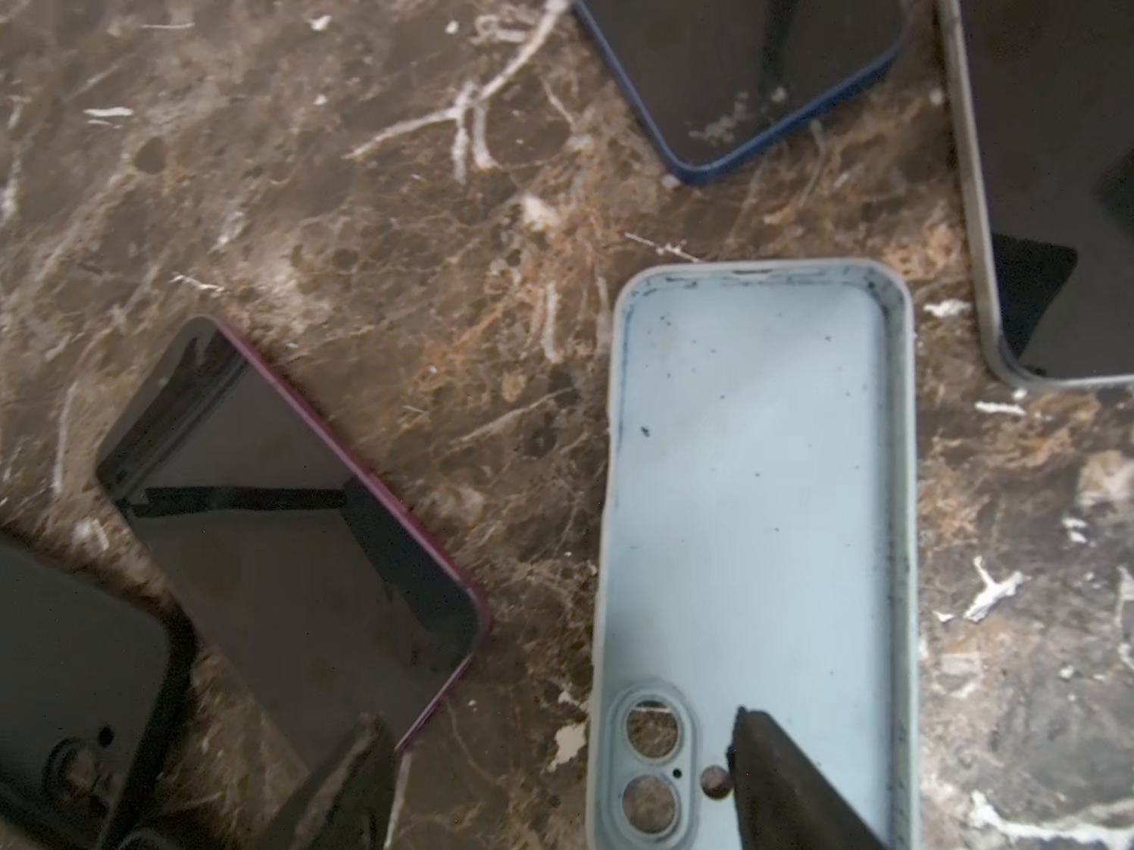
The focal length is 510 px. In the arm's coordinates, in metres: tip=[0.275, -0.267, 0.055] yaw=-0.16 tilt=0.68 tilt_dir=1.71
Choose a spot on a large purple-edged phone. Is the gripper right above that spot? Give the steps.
Large purple-edged phone: at (339, 610)
Spot straight below the gripper: (597, 687)
Gap right in the image ≈ -0.077 m
Gap up in the image ≈ 0.018 m
Image right, in the arm's axes = (cos(yaw), sin(yaw)) = (cos(-0.16), sin(-0.16)) = (0.987, -0.159)
Image up, in the arm's axes = (-sin(yaw), cos(yaw)) = (0.159, 0.987)
Move = gap right × image right + gap up × image up = -0.077 × (0.987, -0.159) + 0.018 × (0.159, 0.987) = (-0.073, 0.030) m
New position = tip + move = (0.275, -0.267) + (-0.073, 0.030) = (0.202, -0.237) m
Length of the move = √((-0.073)² + 0.030²) = 0.079 m
Lined up (within 0.02 m)? 0.079 ≥ 0.02, so no
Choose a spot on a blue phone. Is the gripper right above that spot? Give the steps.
Blue phone: at (729, 70)
Spot straight below the gripper: (597, 687)
Gap right in the image ≈ 0.043 m
Gap up in the image ≈ 0.162 m
Image right, in the arm's axes = (cos(yaw), sin(yaw)) = (cos(-0.16), sin(-0.16)) = (0.987, -0.159)
Image up, in the arm's axes = (-sin(yaw), cos(yaw)) = (0.159, 0.987)
Move = gap right × image right + gap up × image up = 0.043 × (0.987, -0.159) + 0.162 × (0.159, 0.987) = (0.068, 0.153) m
New position = tip + move = (0.275, -0.267) + (0.068, 0.153) = (0.343, -0.114) m
Length of the move = √(0.068² + 0.153²) = 0.167 m
Lined up (within 0.02 m)? 0.167 ≥ 0.02, so no
